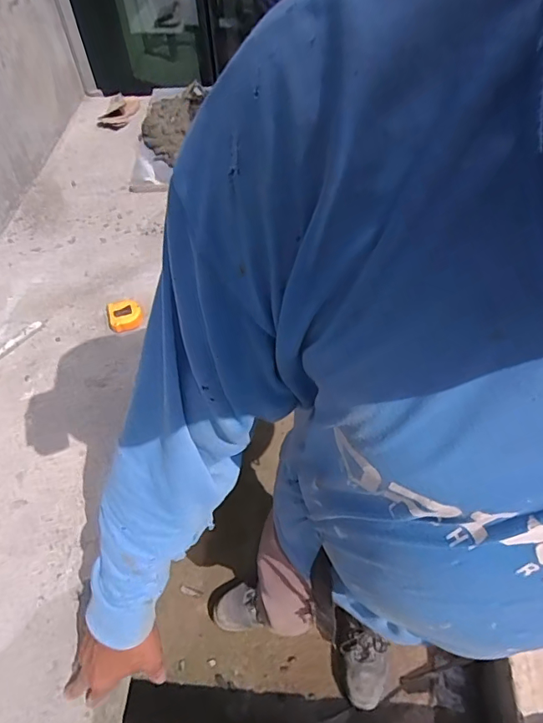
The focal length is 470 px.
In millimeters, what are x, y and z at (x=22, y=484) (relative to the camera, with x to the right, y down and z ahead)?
(-376, 186, 704)

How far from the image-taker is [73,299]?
0.923m

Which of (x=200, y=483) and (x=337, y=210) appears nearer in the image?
(x=337, y=210)

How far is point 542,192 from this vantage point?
0.483 feet

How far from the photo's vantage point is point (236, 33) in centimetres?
182.7

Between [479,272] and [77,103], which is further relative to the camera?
[77,103]

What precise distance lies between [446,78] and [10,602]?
0.730 m

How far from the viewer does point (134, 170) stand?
1.160m

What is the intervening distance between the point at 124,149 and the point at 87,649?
1.177 meters

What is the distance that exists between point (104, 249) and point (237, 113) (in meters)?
0.927

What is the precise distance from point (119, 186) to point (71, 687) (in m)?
1.025

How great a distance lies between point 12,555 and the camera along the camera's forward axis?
642 millimetres

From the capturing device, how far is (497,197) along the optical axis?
15.1 cm

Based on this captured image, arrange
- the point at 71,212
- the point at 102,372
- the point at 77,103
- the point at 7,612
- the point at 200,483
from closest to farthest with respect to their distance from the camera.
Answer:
the point at 200,483 < the point at 7,612 < the point at 102,372 < the point at 71,212 < the point at 77,103

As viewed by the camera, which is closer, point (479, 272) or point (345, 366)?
point (479, 272)

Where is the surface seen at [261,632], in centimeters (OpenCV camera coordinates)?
(-2.5, 71.2, 122.1)

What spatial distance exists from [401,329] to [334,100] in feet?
0.279

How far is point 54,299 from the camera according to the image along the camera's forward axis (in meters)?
0.925

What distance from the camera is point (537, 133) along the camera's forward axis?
0.144 m

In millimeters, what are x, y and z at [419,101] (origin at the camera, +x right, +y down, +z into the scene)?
(50, -87, 155)

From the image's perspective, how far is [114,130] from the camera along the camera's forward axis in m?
1.317

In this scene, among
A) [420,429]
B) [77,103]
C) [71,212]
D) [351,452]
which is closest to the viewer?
[420,429]
